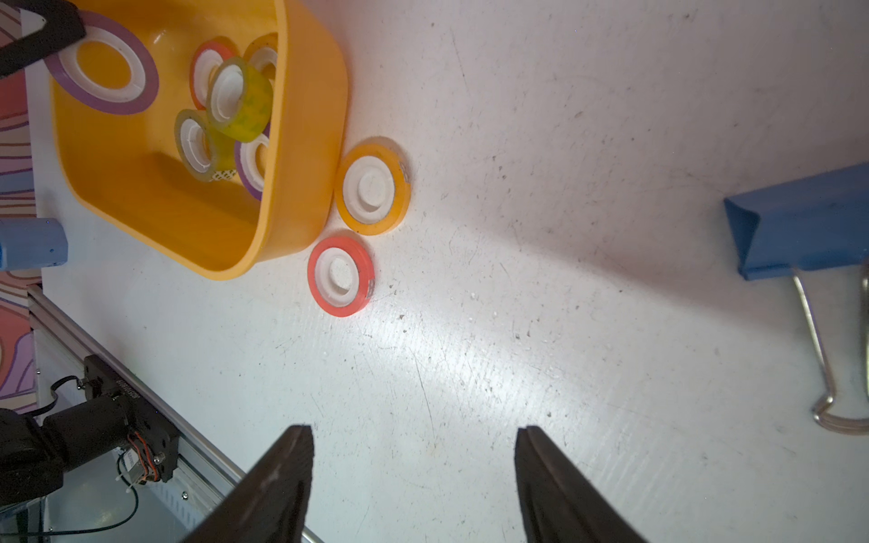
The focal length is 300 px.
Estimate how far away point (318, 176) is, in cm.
18.8
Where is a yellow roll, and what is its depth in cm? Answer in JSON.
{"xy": [240, 93], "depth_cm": 21.0}
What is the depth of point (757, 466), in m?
0.140
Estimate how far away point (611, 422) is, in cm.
16.3
